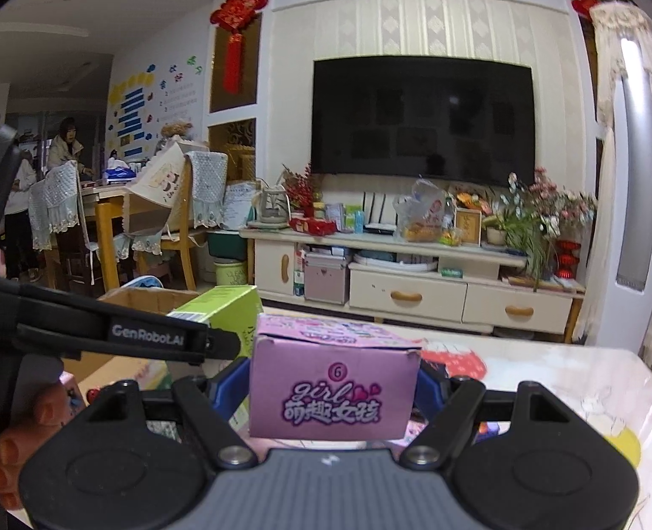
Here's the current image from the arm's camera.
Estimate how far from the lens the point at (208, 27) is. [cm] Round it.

~171 centimetres

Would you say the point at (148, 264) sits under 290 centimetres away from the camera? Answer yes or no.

yes

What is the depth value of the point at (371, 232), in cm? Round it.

~159 centimetres

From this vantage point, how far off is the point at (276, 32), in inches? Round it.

~62 inches

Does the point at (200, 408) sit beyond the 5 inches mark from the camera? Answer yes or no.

no

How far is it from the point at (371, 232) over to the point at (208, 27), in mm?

~1908 millimetres

